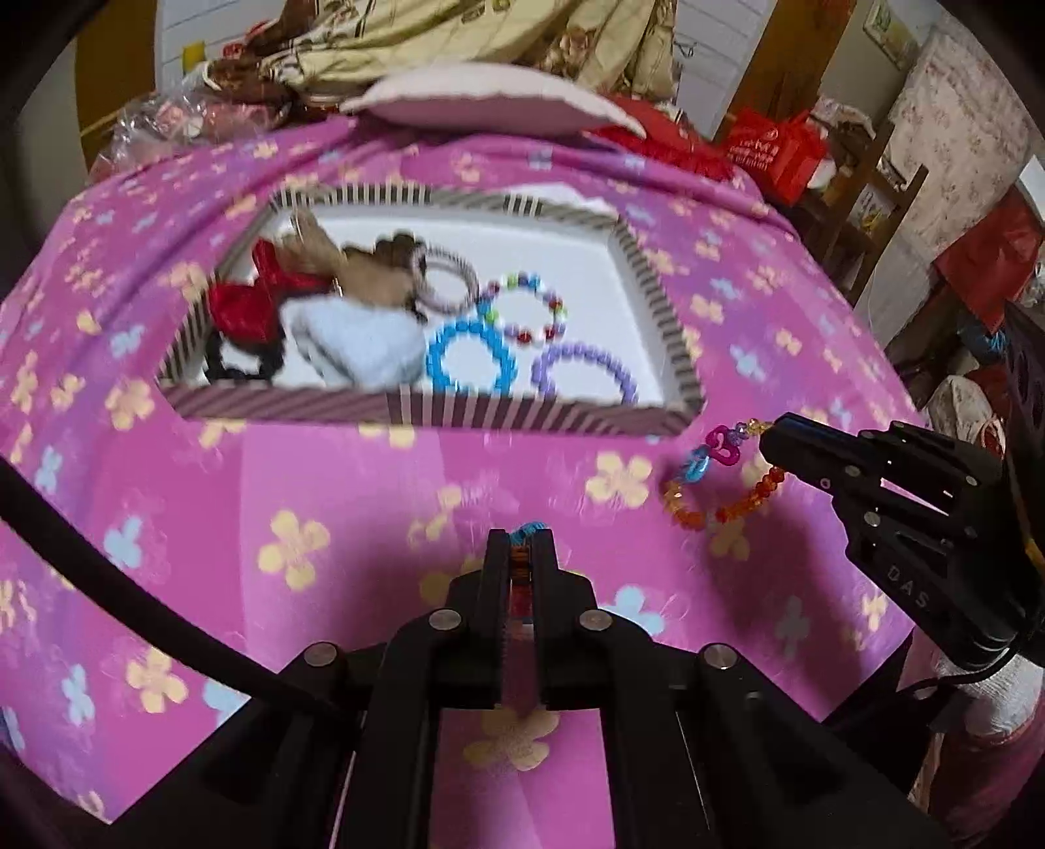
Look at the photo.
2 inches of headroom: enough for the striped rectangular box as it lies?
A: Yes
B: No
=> A
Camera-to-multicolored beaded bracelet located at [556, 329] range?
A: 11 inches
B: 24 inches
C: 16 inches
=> A
